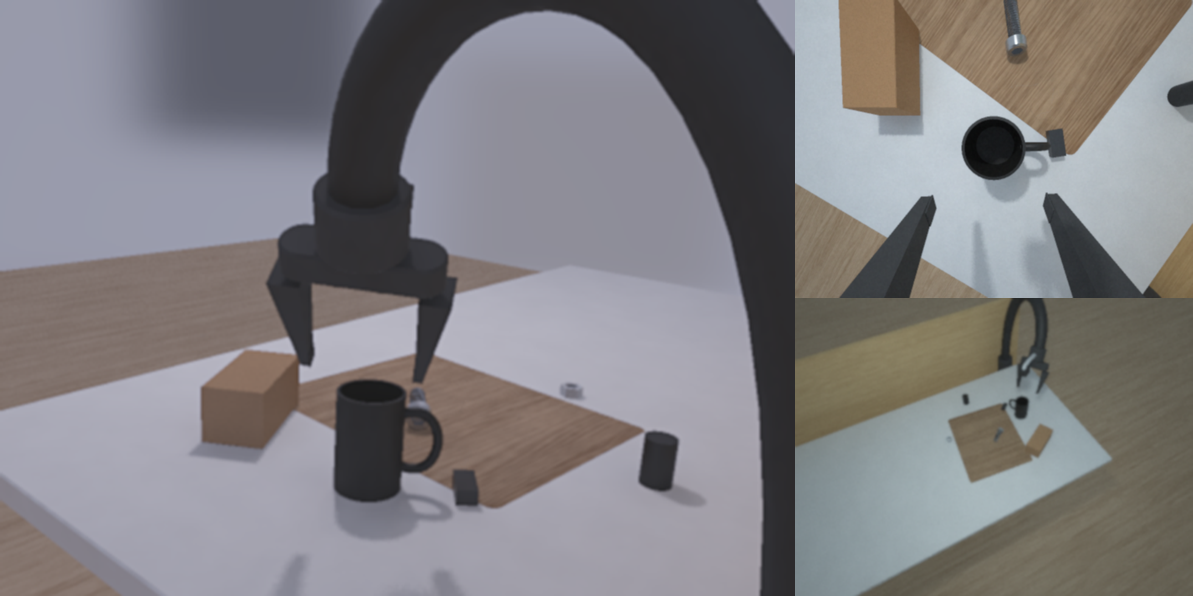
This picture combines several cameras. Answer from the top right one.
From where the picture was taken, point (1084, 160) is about 259 mm away.
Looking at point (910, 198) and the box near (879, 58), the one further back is point (910, 198).
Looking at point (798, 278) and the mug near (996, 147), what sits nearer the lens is the mug near (996, 147).
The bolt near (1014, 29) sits 227 mm from the camera.
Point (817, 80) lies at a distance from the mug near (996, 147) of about 309 mm.
